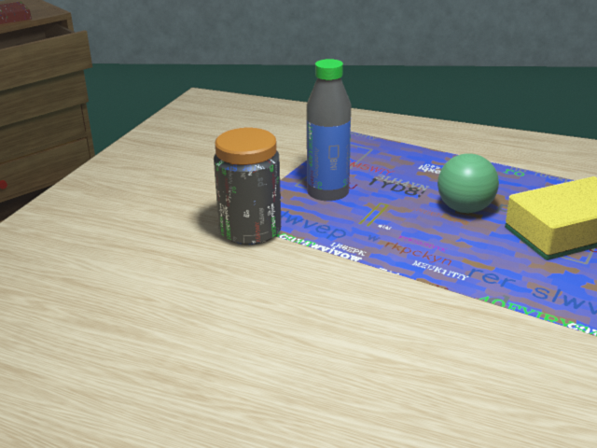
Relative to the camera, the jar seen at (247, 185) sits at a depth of 0.76 meters.
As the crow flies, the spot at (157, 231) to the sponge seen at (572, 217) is 0.44 meters.
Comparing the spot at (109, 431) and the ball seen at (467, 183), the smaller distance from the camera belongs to the spot at (109, 431).
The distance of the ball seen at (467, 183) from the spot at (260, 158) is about 0.23 meters.
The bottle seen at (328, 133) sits 0.84 meters from the camera.
